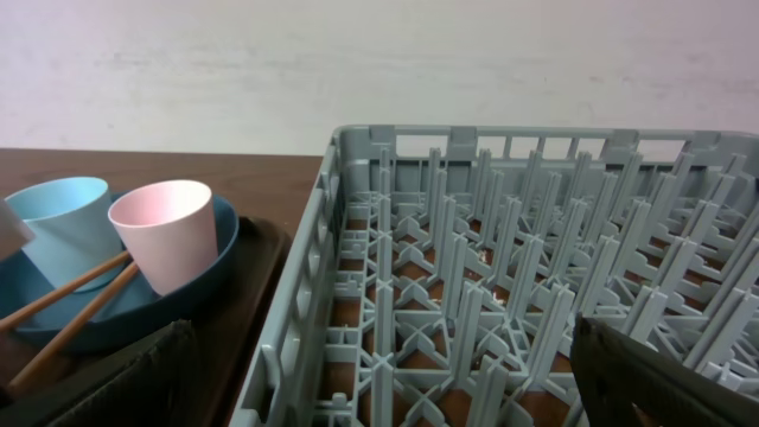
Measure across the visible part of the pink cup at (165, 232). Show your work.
Physical span ≈ 6.9 cm
Opposite edges: (131, 253), (212, 205)
Apparent span = √((212 − 131)² + (253 − 205)²) = 94 px
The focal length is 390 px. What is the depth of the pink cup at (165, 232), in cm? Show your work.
Depth = focal length × physical span ÷ apparent span = 390 × 6.9 ÷ 94 = 28.6 cm
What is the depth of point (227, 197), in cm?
49.7
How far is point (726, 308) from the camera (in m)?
0.25
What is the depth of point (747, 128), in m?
0.55
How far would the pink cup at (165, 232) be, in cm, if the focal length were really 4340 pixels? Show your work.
Depth = focal length × physical span ÷ apparent span = 4340 × 6.9 ÷ 94 = 318.6 cm
